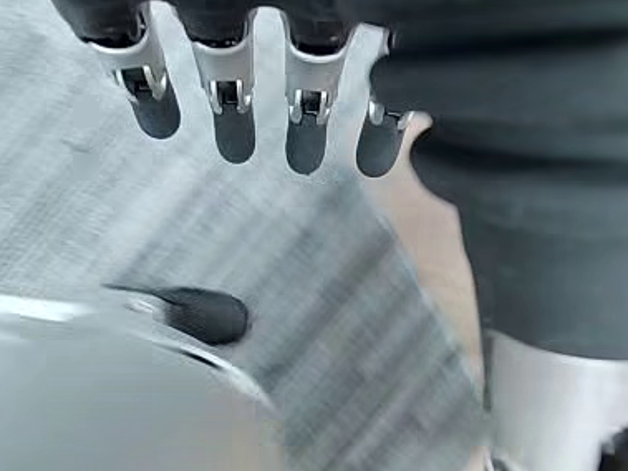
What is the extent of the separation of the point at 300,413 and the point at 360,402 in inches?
2.99

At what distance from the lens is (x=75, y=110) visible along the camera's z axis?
0.594m

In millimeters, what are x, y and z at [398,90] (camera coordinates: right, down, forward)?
(10, -17, 66)

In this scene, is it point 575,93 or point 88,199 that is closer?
point 575,93

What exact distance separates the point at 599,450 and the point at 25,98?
660mm

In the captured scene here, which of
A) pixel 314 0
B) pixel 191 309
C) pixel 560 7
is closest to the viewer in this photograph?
pixel 560 7

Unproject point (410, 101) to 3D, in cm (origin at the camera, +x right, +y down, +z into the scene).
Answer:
(1.1, -1.6, 6.5)

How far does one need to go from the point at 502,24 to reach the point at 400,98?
0.051 ft

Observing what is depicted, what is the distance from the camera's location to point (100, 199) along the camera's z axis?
23.23 inches

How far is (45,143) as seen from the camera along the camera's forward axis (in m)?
0.584

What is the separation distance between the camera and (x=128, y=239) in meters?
0.592

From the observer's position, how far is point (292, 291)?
2.052 ft

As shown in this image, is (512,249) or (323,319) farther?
(323,319)

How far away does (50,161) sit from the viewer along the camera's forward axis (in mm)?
583

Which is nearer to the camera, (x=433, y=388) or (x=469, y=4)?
(x=469, y=4)

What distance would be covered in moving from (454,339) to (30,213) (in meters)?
0.532

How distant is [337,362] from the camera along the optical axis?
0.627 metres

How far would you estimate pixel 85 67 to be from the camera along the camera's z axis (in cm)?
60.1

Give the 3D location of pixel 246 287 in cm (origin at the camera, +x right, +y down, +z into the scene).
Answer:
(-8.3, 6.3, 61.4)

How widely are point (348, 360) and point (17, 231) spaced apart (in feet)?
1.372

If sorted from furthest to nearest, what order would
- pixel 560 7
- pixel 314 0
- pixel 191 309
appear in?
pixel 191 309 → pixel 314 0 → pixel 560 7

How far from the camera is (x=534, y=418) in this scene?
6.7cm

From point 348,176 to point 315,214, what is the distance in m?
0.062
